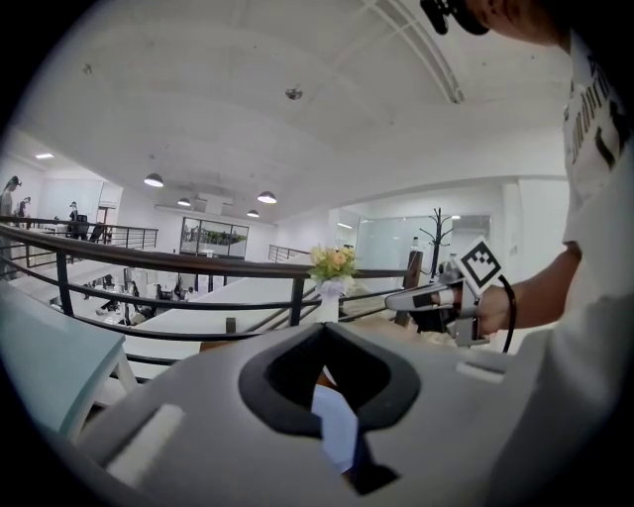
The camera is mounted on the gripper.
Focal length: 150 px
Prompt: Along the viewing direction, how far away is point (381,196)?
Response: 7.6 feet.

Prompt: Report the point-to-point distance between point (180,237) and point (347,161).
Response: 22.4 feet.

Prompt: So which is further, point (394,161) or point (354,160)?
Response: Point (354,160).

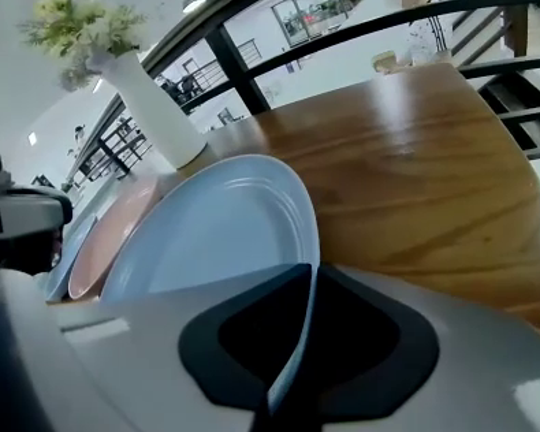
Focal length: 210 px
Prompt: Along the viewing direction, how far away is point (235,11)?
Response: 1.2 feet.

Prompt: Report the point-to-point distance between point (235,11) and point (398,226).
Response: 2.0 feet.

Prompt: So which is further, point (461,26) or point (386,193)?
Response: Point (461,26).

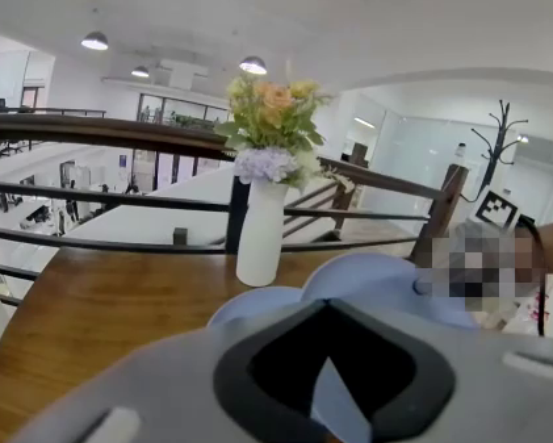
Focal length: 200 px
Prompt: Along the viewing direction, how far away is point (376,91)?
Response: 9.8 feet.

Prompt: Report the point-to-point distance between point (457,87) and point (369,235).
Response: 10.1 feet.

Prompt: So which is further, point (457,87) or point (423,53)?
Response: Point (457,87).

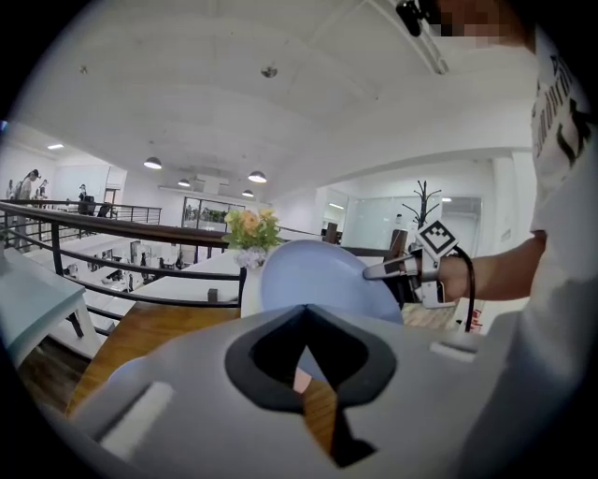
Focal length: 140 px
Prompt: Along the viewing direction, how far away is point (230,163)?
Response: 15.1 feet.

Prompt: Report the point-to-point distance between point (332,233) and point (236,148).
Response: 12.9 feet.

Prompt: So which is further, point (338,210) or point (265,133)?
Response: Point (338,210).

